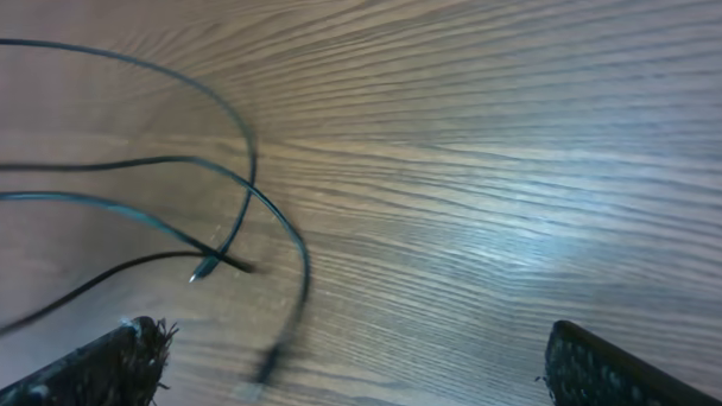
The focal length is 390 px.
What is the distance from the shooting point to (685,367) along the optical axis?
0.639 ft

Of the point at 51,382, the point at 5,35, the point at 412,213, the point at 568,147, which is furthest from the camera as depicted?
the point at 5,35

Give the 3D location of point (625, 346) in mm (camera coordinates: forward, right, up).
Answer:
(207, 143, -77)

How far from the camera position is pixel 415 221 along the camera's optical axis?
26.8cm

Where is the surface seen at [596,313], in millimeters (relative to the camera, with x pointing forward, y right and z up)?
(214, 132, -62)

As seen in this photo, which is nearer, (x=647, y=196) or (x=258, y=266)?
(x=647, y=196)

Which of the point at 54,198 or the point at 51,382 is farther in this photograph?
the point at 54,198

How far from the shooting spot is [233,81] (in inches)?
14.46

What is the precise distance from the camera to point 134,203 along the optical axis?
413mm

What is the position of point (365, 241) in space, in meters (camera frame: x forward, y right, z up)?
(0.284, 0.003, -0.028)

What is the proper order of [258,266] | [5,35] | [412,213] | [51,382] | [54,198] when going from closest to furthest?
[51,382] < [412,213] < [258,266] < [54,198] < [5,35]

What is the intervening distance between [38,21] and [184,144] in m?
0.422

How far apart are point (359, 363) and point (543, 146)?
0.629 ft

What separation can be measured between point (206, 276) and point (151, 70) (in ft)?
0.817

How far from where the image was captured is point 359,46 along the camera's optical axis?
0.307 m

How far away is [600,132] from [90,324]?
512 mm

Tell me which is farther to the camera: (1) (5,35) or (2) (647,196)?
(1) (5,35)

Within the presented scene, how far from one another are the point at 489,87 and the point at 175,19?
0.360 meters

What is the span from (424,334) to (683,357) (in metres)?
0.137

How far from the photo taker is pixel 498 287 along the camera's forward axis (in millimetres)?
239

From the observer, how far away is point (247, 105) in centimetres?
35.5

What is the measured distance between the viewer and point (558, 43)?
0.240m

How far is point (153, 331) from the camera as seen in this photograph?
0.090 meters
